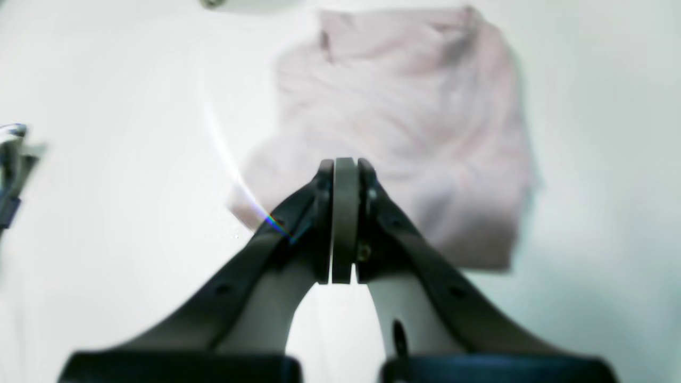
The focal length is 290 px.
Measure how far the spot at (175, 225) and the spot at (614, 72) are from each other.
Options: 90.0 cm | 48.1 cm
48.1 cm
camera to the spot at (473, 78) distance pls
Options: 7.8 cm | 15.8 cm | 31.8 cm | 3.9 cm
31.8 cm
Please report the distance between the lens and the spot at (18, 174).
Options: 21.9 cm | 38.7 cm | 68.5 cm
38.7 cm
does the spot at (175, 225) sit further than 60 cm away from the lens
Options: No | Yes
No
